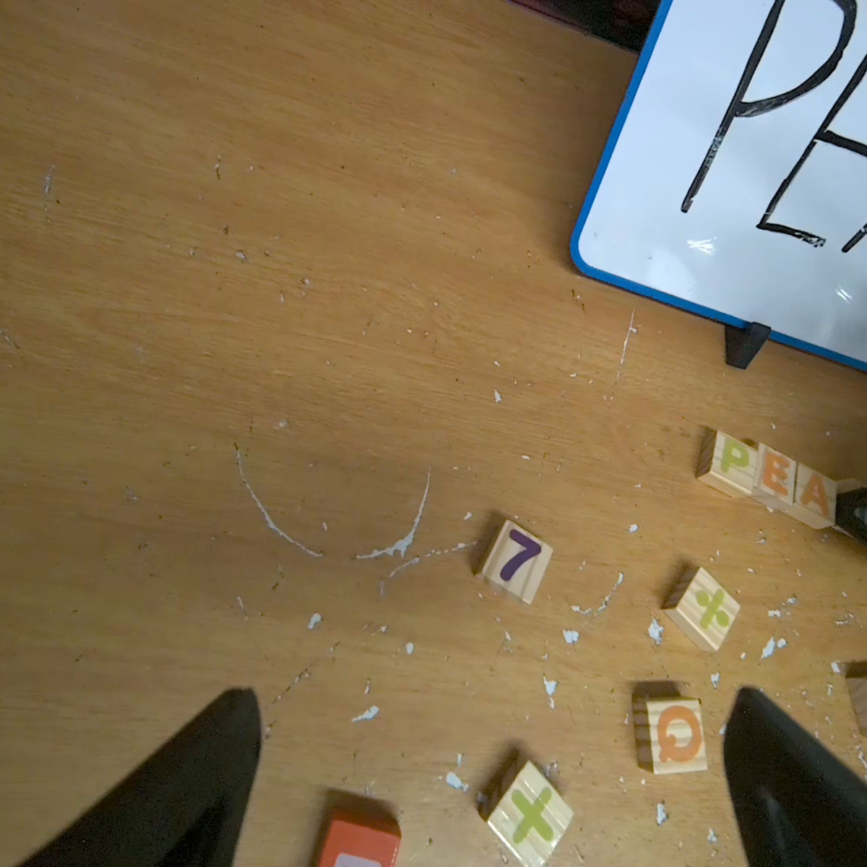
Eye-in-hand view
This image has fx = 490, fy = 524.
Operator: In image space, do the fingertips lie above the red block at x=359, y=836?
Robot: Yes.
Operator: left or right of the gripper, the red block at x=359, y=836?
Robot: That's left.
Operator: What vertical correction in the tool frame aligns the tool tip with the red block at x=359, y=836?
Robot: 133 millimetres down relative to the gripper axis.
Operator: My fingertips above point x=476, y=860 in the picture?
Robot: Yes.
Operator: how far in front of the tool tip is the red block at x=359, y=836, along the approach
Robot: The red block at x=359, y=836: 43 millimetres.
